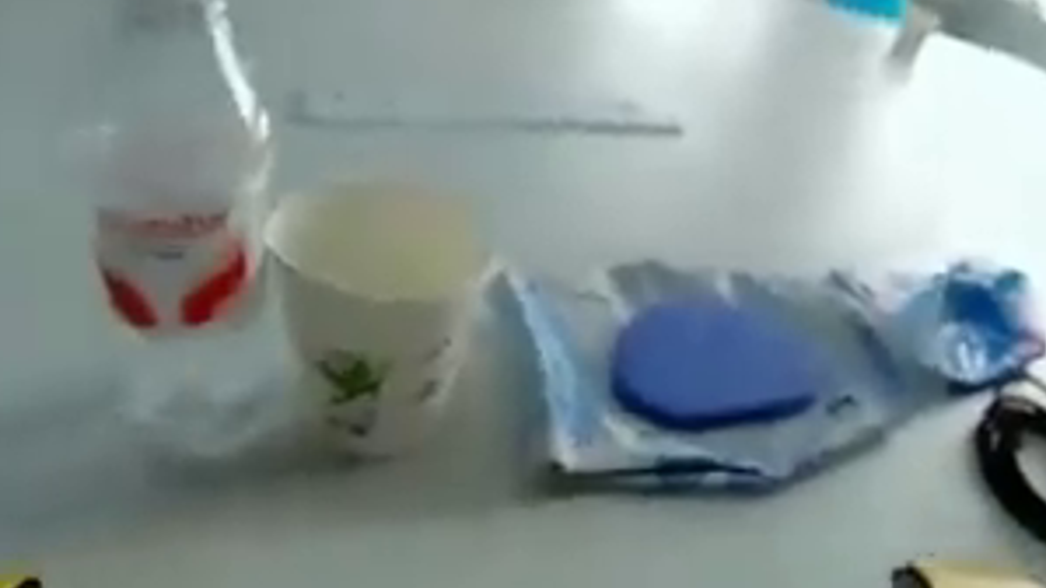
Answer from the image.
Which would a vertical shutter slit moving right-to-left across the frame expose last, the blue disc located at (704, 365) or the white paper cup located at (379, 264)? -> The white paper cup
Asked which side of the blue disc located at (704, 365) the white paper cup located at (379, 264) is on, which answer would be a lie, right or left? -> Right
